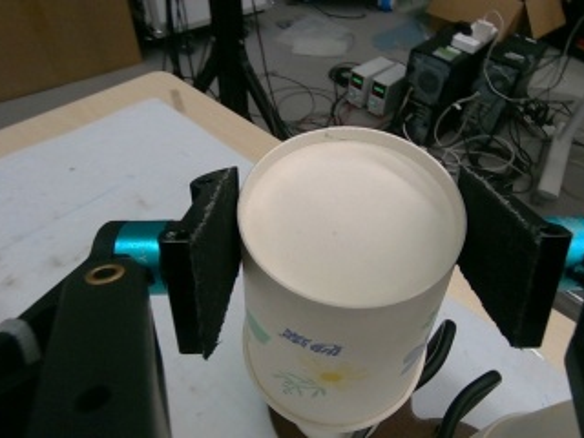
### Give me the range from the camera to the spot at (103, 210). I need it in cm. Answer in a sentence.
The distance between the camera and the spot at (103, 210) comes out to 42.1 cm.

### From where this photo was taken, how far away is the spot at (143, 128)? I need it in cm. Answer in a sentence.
From the viewpoint of this photo, the spot at (143, 128) is 51.7 cm away.

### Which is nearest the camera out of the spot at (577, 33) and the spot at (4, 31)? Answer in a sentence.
Of the spot at (577, 33) and the spot at (4, 31), the shallower in depth is the spot at (4, 31).

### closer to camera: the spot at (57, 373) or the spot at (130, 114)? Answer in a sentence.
Between the spot at (57, 373) and the spot at (130, 114), the one that comes first in depth is the spot at (57, 373).

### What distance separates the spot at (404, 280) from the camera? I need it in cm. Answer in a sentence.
The distance between the lens and the spot at (404, 280) is 8.6 cm.

